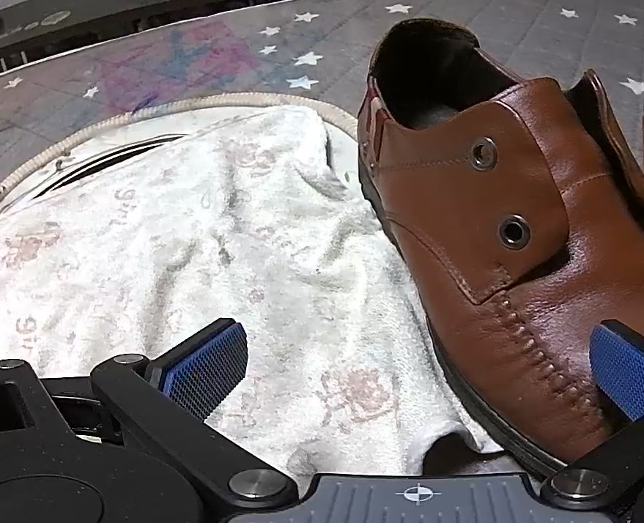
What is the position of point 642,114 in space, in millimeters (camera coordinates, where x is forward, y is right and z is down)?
(314, 215, -97)

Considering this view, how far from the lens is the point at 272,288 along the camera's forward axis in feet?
0.808

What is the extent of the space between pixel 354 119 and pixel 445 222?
17.2cm

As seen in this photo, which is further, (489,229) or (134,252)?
(134,252)

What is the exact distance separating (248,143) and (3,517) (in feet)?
0.997

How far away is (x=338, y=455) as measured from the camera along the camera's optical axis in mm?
190

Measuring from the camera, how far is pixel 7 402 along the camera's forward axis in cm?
8.7

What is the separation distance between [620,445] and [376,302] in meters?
0.163

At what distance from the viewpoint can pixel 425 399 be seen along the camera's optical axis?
17.9 cm

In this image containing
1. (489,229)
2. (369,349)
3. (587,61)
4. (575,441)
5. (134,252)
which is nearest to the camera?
(575,441)

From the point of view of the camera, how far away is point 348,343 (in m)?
0.227

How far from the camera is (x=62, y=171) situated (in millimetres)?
350

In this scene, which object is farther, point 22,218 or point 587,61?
point 587,61

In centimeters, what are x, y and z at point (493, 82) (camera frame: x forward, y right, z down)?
(24.3, 8.1, -8.6)

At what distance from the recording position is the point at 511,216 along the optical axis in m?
0.169

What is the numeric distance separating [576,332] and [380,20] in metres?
0.374

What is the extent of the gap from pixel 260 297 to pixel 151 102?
0.227 metres

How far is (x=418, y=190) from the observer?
0.203 metres

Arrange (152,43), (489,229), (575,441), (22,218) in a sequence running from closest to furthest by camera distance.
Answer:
1. (575,441)
2. (489,229)
3. (22,218)
4. (152,43)

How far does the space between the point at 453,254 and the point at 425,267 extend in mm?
16

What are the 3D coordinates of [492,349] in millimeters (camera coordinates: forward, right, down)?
(175, 56, 30)

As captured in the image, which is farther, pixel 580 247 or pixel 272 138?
pixel 272 138

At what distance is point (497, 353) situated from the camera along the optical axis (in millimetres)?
173
